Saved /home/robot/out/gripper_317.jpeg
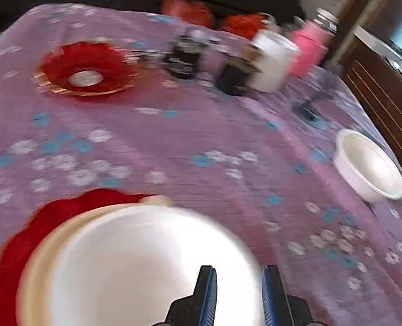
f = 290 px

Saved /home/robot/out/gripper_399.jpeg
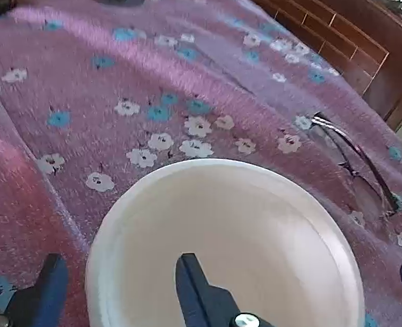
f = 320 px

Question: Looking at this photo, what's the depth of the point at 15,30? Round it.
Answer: 30 centimeters

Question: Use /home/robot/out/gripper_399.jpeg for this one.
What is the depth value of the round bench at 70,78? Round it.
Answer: 27 centimeters

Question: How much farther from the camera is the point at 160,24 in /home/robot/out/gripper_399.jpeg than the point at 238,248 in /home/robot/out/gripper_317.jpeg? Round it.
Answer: 20 centimeters

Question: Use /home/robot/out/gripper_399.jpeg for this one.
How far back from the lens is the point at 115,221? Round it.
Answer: 14 centimeters

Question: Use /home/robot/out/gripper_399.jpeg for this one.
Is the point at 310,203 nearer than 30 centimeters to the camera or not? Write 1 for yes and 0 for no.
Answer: 1

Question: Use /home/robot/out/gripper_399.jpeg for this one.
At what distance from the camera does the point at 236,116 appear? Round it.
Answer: 30 centimeters

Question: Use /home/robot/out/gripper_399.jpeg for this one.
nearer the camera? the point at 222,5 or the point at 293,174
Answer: the point at 293,174

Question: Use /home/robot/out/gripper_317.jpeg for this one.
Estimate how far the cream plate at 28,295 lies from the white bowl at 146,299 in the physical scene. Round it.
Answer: 8 centimeters

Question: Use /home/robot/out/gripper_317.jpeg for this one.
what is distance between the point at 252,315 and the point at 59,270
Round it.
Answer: 12 centimeters

